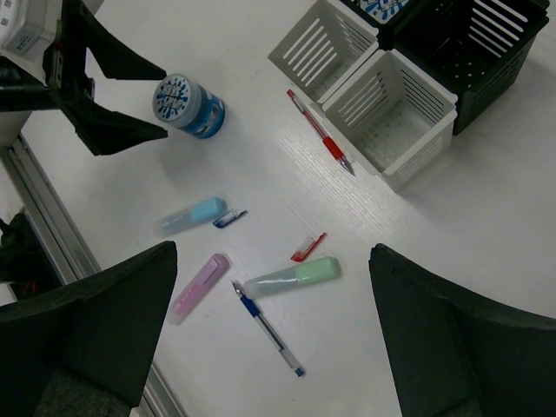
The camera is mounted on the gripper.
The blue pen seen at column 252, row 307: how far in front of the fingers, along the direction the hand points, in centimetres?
Approx. 9.0 centimetres.
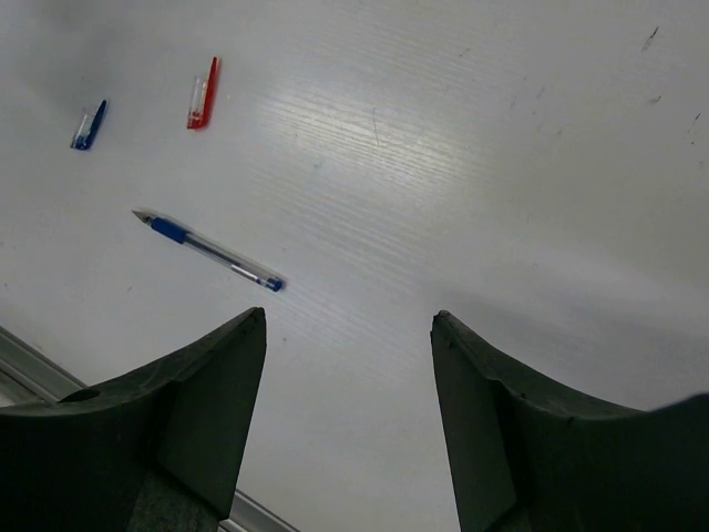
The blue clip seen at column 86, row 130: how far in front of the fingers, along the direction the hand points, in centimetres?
Approx. 21.7 centimetres.
